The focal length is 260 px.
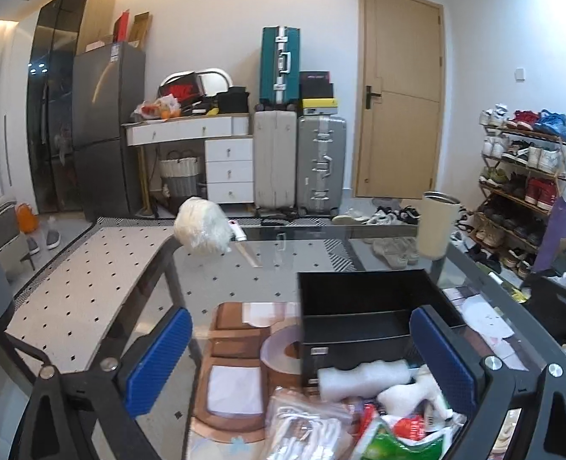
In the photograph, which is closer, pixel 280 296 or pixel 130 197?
pixel 280 296

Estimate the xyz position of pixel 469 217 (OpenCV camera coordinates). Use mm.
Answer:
(1433, -99, 1647)

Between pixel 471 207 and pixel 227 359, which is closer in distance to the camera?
pixel 227 359

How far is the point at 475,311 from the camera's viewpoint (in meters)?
0.316

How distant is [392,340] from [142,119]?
202.2 cm

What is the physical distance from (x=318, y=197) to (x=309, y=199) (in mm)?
65

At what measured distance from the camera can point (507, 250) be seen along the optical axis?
125.8 centimetres

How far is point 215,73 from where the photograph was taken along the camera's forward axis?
1.819 metres

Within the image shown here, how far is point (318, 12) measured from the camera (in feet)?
5.455

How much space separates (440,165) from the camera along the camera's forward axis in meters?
2.212

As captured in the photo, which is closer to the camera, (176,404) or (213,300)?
(176,404)

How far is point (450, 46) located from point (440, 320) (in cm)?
290.8

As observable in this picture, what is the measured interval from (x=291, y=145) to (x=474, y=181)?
1.578 m

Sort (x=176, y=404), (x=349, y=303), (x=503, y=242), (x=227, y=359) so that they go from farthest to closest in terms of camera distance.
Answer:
(x=503, y=242), (x=349, y=303), (x=227, y=359), (x=176, y=404)

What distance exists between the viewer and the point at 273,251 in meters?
0.528

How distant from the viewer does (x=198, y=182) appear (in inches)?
73.93

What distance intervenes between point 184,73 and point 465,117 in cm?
246.4

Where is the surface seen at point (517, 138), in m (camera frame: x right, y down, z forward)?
(1.449, -0.584, 1.059)

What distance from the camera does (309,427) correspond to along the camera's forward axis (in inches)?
7.11

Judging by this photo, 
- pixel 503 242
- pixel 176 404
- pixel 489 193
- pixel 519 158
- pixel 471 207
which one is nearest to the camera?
pixel 176 404

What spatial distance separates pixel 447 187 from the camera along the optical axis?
7.139 ft

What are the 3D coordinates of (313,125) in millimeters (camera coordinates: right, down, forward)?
(195, -697, 1644)

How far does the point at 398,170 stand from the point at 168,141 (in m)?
2.014
